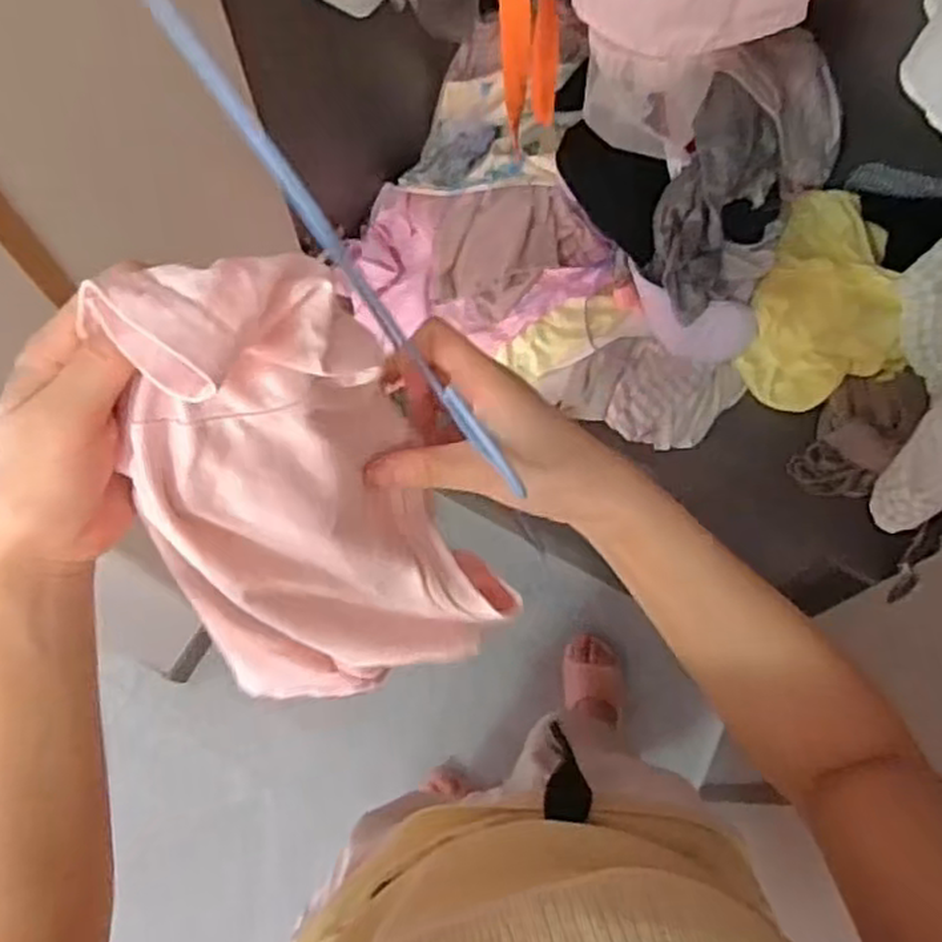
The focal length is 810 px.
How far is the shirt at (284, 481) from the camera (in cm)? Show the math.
Edge pixels: (151, 266), (375, 685)
True size ≈ 24.0 cm
Size in the image = √((375 - 151)² + (685 - 266)²) = 475 px
Distance from the camera = focal length · true size / size in the image = 810 · 24.0 / 475 = 40.9 cm
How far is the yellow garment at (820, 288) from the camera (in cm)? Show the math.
Edge pixels: (816, 189), (815, 408)
True size ≈ 27.9 cm
Size in the image = √((816 - 815)² + (408 - 189)²) = 219 px
Distance from the camera = focal length · true size / size in the image = 810 · 27.9 / 219 = 103.2 cm
